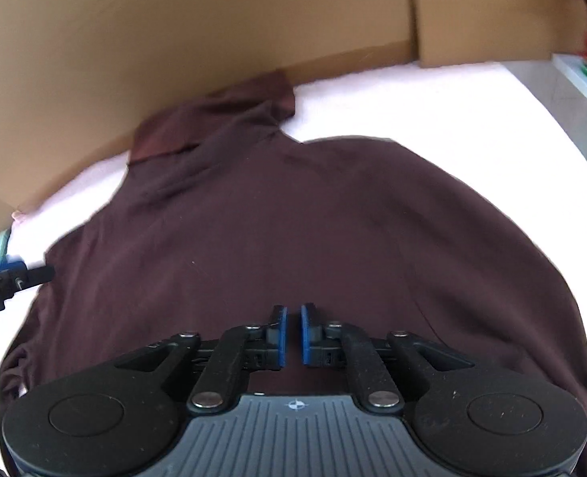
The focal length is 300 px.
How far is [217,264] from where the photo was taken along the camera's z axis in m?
0.16

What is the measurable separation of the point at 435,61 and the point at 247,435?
0.30 m

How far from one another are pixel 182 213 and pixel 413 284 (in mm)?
145

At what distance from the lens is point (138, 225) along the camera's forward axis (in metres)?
0.19

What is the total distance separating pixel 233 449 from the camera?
0.137 feet

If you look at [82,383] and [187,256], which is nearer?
[82,383]

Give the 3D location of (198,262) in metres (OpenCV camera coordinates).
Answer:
(-0.055, 0.013, 0.165)

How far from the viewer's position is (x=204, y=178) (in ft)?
0.64

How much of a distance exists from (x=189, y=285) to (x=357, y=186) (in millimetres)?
111

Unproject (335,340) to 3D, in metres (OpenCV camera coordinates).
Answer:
(0.015, 0.035, 0.098)

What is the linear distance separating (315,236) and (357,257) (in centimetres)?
2.5

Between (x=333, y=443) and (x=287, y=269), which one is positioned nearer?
(x=333, y=443)

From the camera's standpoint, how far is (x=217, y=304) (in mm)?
150

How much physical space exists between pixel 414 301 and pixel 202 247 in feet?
0.39

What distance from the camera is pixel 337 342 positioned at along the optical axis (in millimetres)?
97

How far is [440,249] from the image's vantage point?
0.14m

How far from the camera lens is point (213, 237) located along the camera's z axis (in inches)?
6.70

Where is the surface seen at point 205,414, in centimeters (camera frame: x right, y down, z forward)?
(-1.8, 3.5, 5.1)

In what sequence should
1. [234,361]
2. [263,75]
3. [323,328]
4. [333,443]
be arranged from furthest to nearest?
[263,75]
[323,328]
[234,361]
[333,443]

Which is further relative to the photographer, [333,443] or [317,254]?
[317,254]

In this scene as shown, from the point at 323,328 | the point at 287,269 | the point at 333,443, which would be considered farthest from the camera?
the point at 287,269

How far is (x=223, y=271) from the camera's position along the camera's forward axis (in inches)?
6.24

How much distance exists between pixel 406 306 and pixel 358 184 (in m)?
0.07
